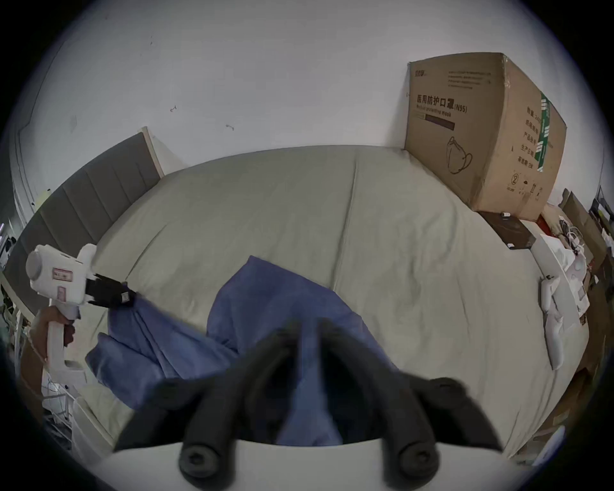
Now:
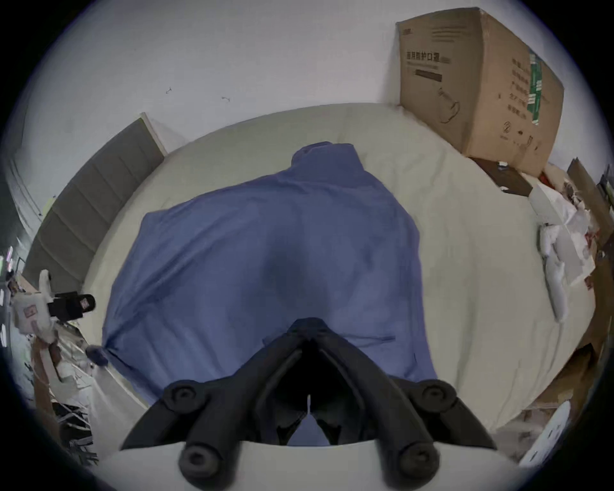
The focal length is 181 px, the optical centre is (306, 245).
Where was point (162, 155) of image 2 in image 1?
[158, 176]
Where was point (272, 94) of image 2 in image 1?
[278, 128]
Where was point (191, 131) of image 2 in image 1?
[191, 156]
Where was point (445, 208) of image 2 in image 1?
[462, 279]
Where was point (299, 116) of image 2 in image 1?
[304, 156]
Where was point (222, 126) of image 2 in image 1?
[223, 155]
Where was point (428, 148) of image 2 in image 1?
[439, 204]
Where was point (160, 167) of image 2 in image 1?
[155, 188]
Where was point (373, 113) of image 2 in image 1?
[381, 160]
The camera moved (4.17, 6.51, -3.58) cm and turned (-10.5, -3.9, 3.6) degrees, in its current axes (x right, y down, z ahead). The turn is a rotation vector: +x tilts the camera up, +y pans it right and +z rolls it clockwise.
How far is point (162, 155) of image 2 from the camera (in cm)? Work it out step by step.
In image 1: (158, 176)
Lens distortion: too large to triangulate
Depth by eye ≈ 87.0 cm
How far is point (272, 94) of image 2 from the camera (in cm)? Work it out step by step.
In image 1: (278, 128)
Lens distortion: too large to triangulate
Depth by eye ≈ 71.1 cm
